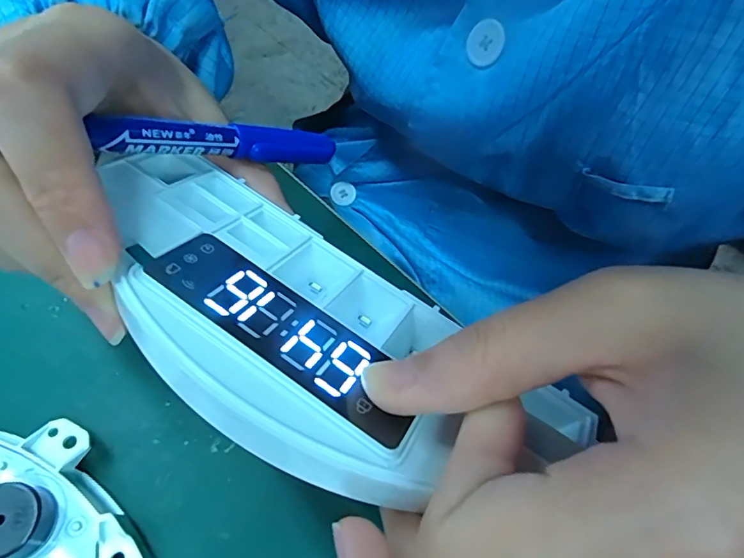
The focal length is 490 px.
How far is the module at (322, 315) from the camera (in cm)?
13.7
